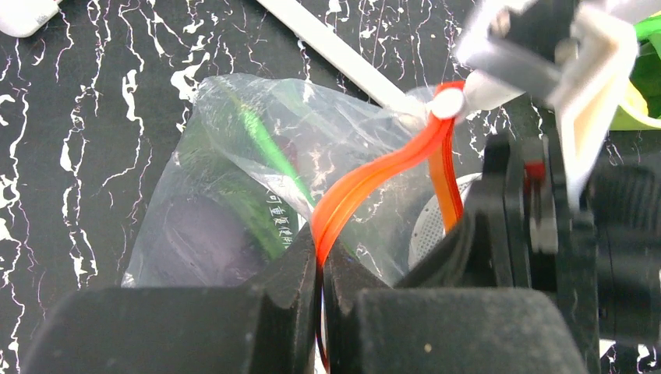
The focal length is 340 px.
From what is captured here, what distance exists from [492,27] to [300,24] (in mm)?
280

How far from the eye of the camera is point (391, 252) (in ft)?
1.159

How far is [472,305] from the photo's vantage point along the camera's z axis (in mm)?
32

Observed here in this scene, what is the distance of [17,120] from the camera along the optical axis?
0.308 metres

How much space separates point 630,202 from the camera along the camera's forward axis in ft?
0.377

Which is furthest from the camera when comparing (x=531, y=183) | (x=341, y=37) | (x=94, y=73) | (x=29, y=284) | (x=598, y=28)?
(x=341, y=37)

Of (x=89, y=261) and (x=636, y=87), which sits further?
(x=636, y=87)

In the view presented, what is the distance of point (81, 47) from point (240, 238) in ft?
0.818

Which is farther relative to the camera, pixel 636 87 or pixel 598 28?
pixel 636 87

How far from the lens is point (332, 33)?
349mm

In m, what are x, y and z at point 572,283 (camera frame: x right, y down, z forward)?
(0.079, 0.030, 0.106)

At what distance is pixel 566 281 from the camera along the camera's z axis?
0.350 feet

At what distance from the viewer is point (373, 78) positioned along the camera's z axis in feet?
1.147

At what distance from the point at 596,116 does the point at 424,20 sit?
0.345m

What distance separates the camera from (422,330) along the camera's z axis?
3.1 cm

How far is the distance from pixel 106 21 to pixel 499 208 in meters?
0.397

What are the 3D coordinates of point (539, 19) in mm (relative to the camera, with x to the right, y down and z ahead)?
(64, -51, 99)
